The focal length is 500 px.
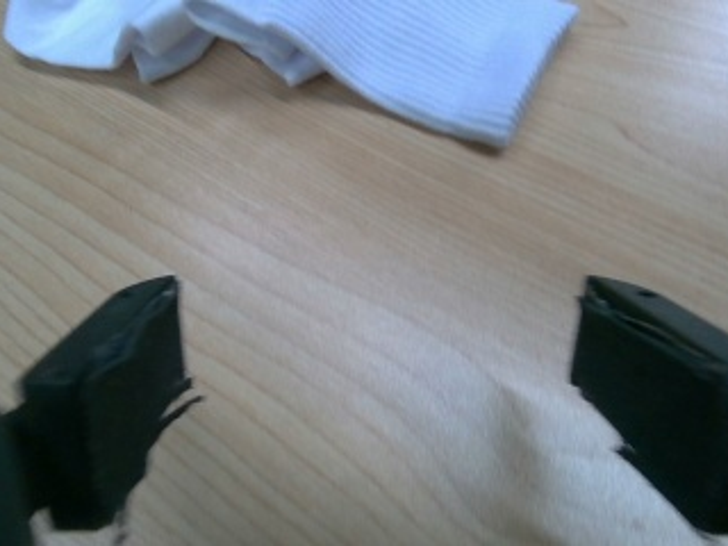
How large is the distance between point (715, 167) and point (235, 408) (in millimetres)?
170

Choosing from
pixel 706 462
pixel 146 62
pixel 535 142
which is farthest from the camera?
pixel 146 62

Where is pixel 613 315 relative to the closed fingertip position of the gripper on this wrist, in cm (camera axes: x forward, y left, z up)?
(-2.6, -4.0, -0.1)

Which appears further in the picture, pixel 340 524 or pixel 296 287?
pixel 296 287

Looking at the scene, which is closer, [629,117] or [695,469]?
[695,469]

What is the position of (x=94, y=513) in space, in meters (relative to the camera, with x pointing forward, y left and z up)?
(0.065, 0.037, -0.033)

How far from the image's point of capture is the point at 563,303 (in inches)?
5.91

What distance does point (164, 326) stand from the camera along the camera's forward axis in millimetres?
85

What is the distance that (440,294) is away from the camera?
155mm

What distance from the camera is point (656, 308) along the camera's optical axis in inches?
3.28

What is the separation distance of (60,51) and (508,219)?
210 millimetres

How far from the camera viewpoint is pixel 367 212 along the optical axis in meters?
0.170

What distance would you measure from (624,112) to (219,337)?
0.159m

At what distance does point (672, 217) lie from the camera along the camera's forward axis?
15.9 cm

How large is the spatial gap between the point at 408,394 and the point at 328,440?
1.02 inches

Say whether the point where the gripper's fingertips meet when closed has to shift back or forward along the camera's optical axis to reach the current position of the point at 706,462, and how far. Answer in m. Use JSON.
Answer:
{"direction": "back", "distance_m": 0.043}

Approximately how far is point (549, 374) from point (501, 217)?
0.052 m

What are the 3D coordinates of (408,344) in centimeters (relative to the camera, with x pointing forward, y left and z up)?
(14.9, -1.3, -2.1)

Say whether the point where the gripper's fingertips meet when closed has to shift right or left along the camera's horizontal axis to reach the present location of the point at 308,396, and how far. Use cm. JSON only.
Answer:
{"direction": "left", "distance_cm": 1.8}

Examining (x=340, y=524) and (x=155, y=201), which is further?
(x=155, y=201)

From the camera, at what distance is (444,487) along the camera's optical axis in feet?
0.431

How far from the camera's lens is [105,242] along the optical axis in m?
0.176

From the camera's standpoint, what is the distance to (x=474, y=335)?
5.84 inches

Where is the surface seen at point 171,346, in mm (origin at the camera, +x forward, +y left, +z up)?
(88, 35, -13)

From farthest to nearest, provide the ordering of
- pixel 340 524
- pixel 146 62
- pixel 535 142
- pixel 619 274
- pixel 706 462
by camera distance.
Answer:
1. pixel 146 62
2. pixel 535 142
3. pixel 619 274
4. pixel 340 524
5. pixel 706 462

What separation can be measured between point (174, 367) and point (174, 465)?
0.219 ft

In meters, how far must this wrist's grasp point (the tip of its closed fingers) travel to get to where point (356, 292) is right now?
0.045
